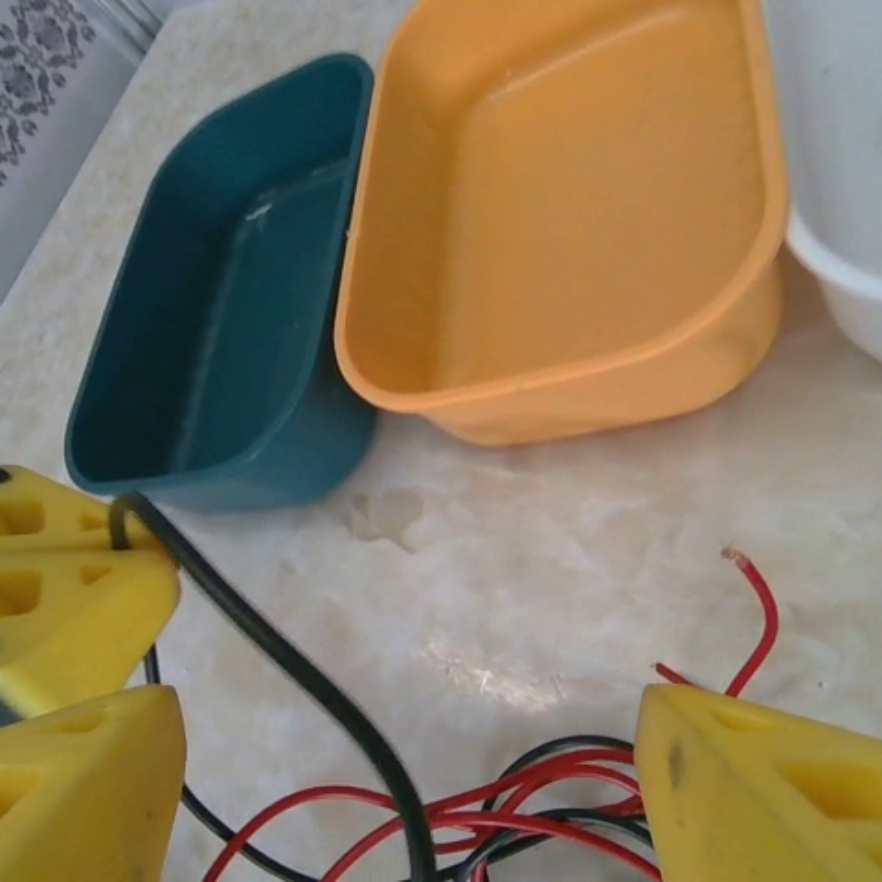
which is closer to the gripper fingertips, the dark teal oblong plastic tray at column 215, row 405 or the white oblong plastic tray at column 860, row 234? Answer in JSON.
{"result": "white oblong plastic tray"}
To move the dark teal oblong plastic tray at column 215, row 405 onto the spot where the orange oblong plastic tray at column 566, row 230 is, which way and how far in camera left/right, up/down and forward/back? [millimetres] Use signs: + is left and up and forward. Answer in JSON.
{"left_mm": -180, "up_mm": 73, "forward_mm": -87}
